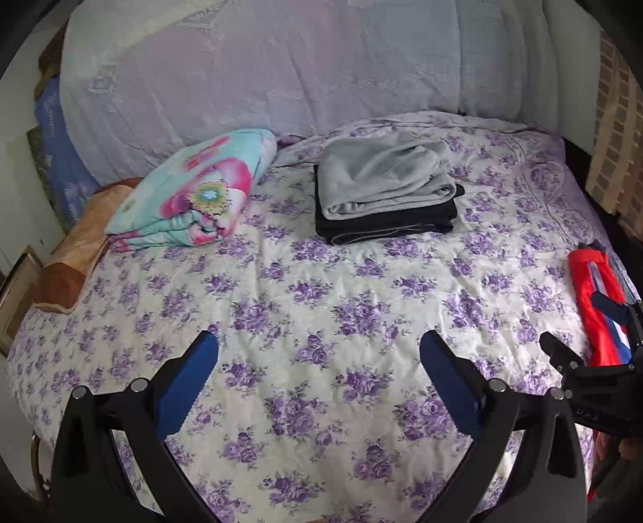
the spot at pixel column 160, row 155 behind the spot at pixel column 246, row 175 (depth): 194 mm
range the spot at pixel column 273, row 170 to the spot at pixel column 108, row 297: 559 mm
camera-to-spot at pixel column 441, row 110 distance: 561 mm
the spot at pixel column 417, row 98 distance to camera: 541 mm
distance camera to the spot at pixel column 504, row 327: 278 mm
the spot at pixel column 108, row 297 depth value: 411 mm
